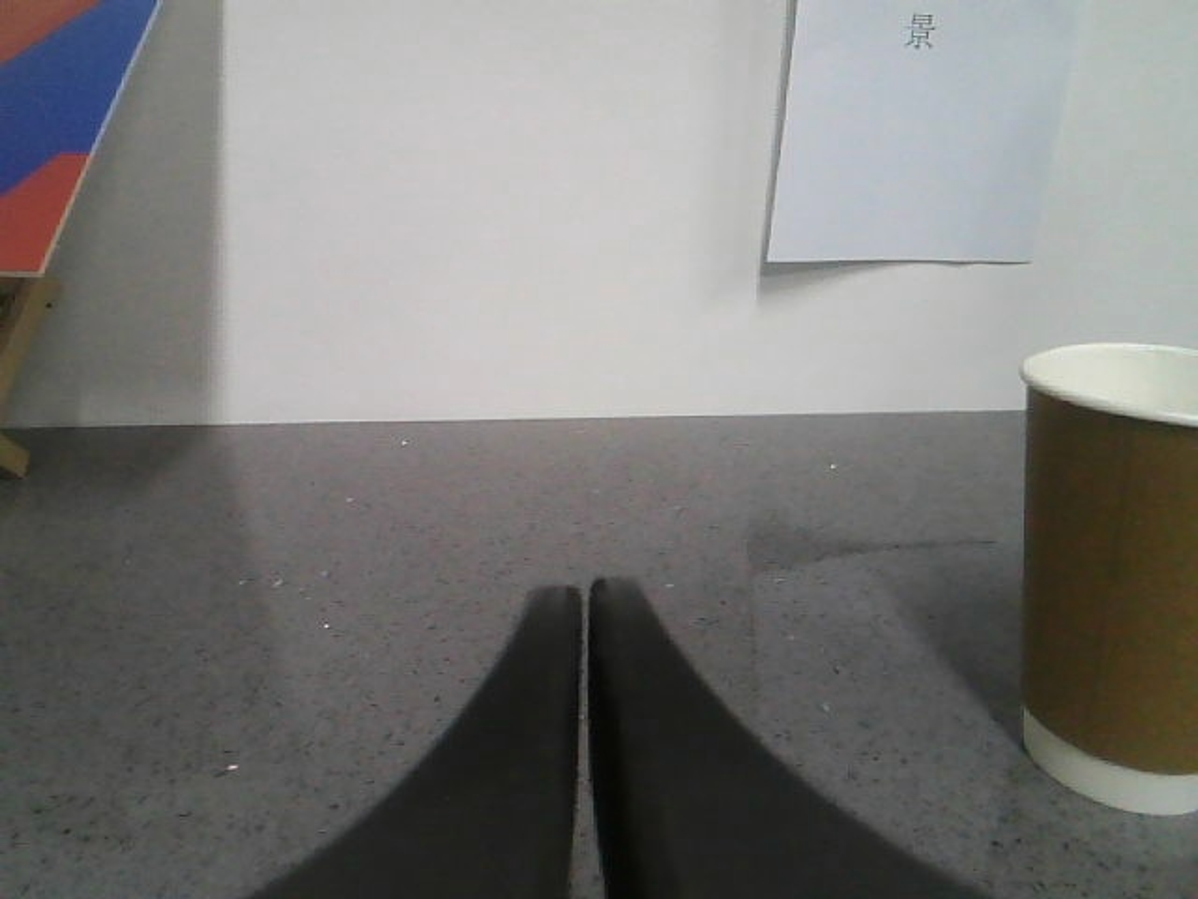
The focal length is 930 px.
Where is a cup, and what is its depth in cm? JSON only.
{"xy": [1112, 407], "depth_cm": 25.6}
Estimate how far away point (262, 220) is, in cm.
64.8
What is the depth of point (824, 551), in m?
0.476
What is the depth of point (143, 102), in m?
0.620
